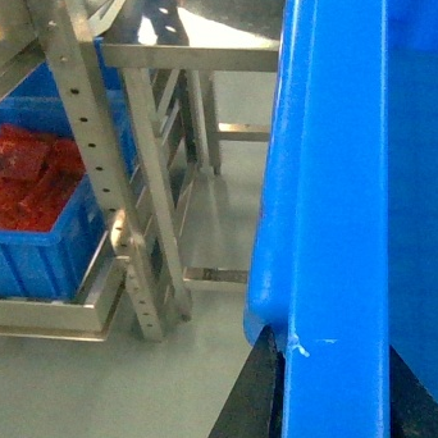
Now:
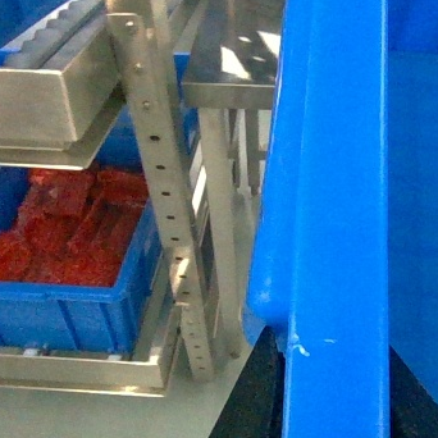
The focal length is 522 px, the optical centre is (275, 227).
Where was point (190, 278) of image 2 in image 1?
[126, 230]
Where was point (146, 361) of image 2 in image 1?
[84, 305]
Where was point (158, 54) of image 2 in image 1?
[68, 13]
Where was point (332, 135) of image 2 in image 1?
moved
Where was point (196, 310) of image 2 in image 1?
[136, 264]
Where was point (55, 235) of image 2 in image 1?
[10, 196]
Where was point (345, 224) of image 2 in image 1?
moved
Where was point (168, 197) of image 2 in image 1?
[94, 149]
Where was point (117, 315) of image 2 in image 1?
[55, 260]
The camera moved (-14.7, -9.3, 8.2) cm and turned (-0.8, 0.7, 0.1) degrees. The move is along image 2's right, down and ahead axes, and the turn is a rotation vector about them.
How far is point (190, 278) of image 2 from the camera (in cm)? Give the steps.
Match in image 1: (126, 230)
Lens distortion: small
Corrected for the turn = (126, 230) rotated by (0.8, -0.7, -0.1) degrees = (119, 223)
Parallax in x = 119 - 190 = -71 px
Pixels from centre = 119 - 275 = -156 px
Depth = (focal length * move right - pixels from centre * move ahead) / parallax = (522 * (-14.7) - (-156) * 8.2) / (-71) = (-7673.4 - (-1279.2)) / (-71) = -6394.2 / (-71) = 90.1 cm
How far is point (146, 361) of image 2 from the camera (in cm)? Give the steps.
Match in image 1: (84, 305)
Lens distortion: small
Corrected for the turn = (84, 305) rotated by (0.8, -0.7, -0.1) degrees = (77, 298)
Parallax in x = 77 - 146 = -69 px
Pixels from centre = 77 - 275 = -198 px
Depth = (focal length * move right - pixels from centre * move ahead) / parallax = (522 * (-14.7) - (-198) * 8.2) / (-69) = (-7673.4 - (-1623.6)) / (-69) = -6049.8 / (-69) = 87.7 cm
